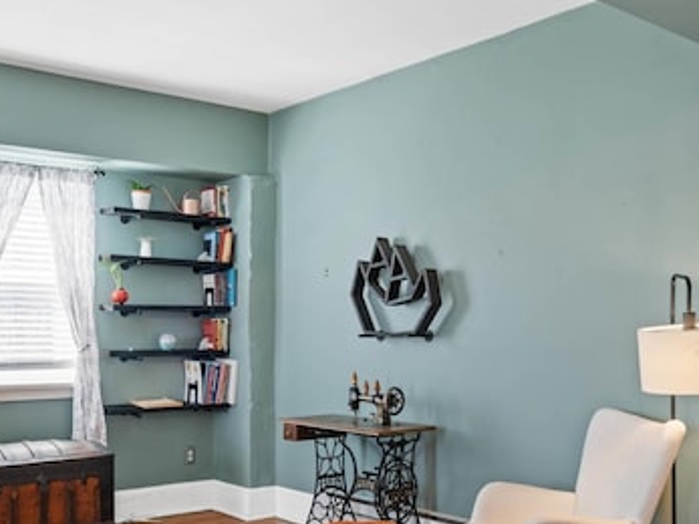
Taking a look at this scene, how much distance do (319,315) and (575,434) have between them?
78.3 inches

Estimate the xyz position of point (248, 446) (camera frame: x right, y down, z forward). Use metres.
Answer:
(-0.69, 1.26, 5.82)

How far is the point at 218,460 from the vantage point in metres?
6.10

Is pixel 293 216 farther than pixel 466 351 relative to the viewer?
Yes

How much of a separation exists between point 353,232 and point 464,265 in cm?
91

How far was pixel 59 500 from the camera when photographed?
4.69 m

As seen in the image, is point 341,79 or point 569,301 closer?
point 569,301

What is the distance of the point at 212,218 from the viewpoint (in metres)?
6.02

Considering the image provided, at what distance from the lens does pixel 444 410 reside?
4.83 metres

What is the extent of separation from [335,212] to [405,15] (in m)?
1.57

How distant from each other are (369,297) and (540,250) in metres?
1.22

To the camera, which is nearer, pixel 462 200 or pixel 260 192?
pixel 462 200

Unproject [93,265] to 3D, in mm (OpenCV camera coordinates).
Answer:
(-1685, 16, 5563)

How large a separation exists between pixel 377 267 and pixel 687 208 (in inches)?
70.1

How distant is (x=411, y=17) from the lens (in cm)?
439

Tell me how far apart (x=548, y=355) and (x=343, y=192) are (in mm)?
1809

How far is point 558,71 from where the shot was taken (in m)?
4.46

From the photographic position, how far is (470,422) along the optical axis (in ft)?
15.4

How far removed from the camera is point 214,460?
6.13 metres

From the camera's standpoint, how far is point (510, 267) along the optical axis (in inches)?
181

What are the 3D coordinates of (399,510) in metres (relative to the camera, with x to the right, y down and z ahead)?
(0.28, 1.37, 4.72)
